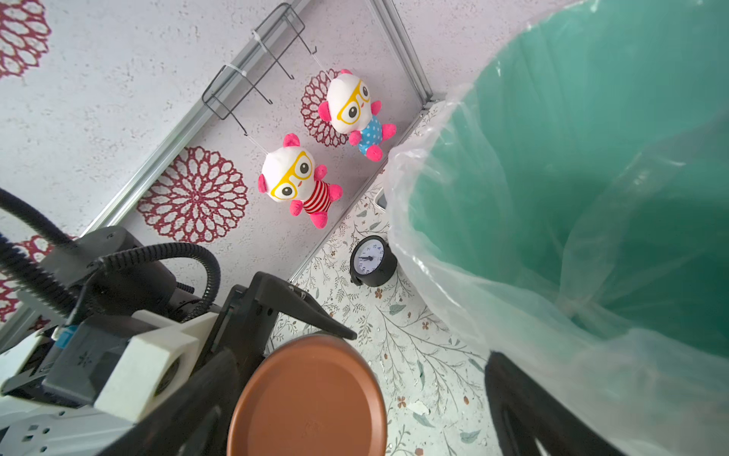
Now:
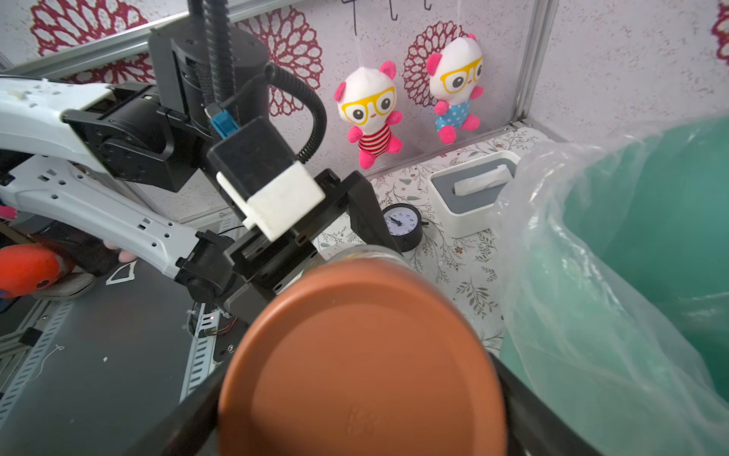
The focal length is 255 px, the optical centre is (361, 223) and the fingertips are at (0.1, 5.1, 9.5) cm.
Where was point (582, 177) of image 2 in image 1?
[430, 162]
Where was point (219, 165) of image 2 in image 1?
[57, 390]
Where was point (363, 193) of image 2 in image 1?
[269, 290]
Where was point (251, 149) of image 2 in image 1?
[82, 357]
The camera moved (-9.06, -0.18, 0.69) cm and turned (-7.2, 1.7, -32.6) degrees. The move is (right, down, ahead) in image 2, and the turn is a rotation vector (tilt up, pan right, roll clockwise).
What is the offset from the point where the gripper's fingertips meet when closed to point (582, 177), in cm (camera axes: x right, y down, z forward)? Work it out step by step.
In image 1: (430, 162)
Lens distortion: small
Corrected for the turn = (430, 162) rotated by (7.2, -1.7, 32.6) degrees = (455, 176)
Parallax in x = 455 - 582 = -127 px
Pixels from centre = 455 - 361 = 94 px
Depth = (focal length * move right - pixels from centre * move ahead) / parallax = (255 * (-9.06) - 94 * 0.69) / (-127) = (-2310.3 - 64.86) / (-127) = -2375.16 / (-127) = 18.7 cm
Right of the camera ~ 16.2 cm
Down from the camera ~ -3.1 cm
From the fingertips = (right, down, depth) - fingertips = (16.2, -3.1, 18.7) - (0.1, 5.1, 9.5) = (16.1, -8.2, 9.2) cm
Between the fingers? no
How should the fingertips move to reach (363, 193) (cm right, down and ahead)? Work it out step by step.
In image 1: (269, 290)
Lens distortion: small
Corrected for the turn = (269, 290) rotated by (7.2, -1.7, 32.6) degrees = (249, 197)
Parallax in x = 249 - 363 = -114 px
Pixels from centre = 249 - 361 = -112 px
Depth = (focal length * move right - pixels from centre * move ahead) / parallax = (255 * (-9.06) - (-112) * 0.69) / (-114) = (-2310.3 - (-77.28)) / (-114) = -2233.02 / (-114) = 19.6 cm
Right of the camera ~ 0.2 cm
Down from the camera ~ -2.1 cm
From the fingertips = (right, down, depth) - fingertips = (0.2, -2.1, 19.6) - (0.1, 5.1, 9.5) = (0.1, -7.2, 10.1) cm
Between the fingers? no
